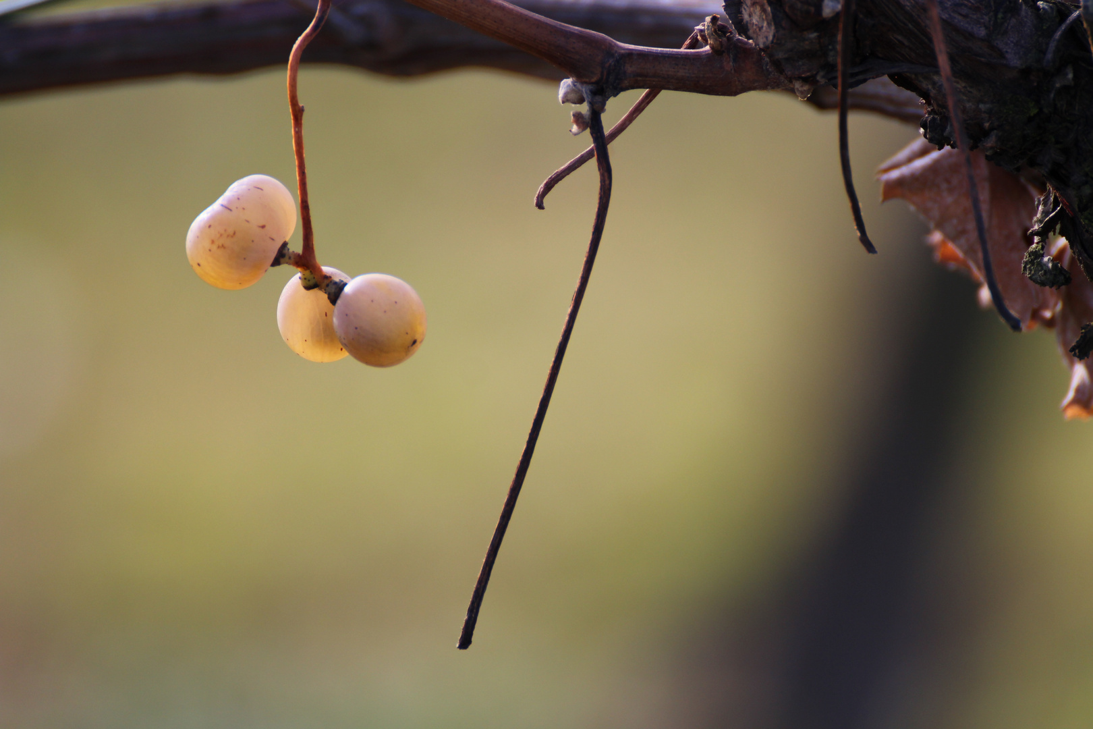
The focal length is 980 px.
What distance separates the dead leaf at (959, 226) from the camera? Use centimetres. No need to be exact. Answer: About 17 cm from the camera.
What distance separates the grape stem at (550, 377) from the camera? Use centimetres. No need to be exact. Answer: About 13 cm from the camera.
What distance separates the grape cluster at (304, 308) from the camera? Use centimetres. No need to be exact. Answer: About 14 cm from the camera.
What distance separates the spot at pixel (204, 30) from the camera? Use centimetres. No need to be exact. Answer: About 24 cm from the camera.
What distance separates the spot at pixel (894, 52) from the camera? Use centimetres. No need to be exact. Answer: About 13 cm from the camera.
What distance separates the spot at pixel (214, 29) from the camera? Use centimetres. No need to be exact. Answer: About 24 cm from the camera.
